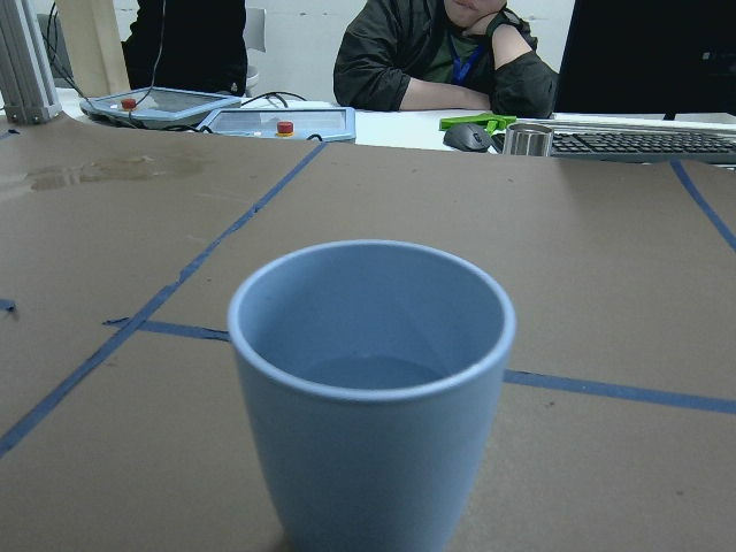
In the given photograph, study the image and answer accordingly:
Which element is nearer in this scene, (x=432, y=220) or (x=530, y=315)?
(x=530, y=315)

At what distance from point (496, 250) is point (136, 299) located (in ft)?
0.86

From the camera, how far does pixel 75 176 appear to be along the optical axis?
0.55 m

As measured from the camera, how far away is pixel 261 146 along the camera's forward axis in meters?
0.65

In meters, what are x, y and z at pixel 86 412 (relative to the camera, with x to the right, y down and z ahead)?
(-0.137, 0.067, 0.258)

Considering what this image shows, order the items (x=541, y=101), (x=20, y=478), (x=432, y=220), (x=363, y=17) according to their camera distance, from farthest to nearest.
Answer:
(x=363, y=17) > (x=541, y=101) > (x=432, y=220) > (x=20, y=478)

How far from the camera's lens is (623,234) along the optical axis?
438 mm

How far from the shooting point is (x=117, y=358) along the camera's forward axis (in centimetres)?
29.4

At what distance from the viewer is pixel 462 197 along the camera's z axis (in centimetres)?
50.8

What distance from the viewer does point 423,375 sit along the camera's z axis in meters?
0.19

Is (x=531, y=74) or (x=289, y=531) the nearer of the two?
(x=289, y=531)

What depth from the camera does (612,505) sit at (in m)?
0.21

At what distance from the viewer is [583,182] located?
0.54 meters

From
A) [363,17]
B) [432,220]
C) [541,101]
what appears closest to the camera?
[432,220]

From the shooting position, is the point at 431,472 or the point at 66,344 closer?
the point at 431,472

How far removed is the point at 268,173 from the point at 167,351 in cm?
30.4

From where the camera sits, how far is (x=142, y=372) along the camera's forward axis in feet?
0.93

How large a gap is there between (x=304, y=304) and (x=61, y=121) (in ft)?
2.25

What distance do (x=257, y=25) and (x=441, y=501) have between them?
1.95 metres

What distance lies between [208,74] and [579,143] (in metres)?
1.20

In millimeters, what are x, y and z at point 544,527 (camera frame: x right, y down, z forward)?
(68, 98, 206)

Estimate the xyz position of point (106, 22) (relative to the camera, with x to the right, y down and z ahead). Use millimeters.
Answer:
(-649, -622, 1308)

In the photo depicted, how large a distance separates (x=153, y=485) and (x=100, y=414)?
2.24 inches
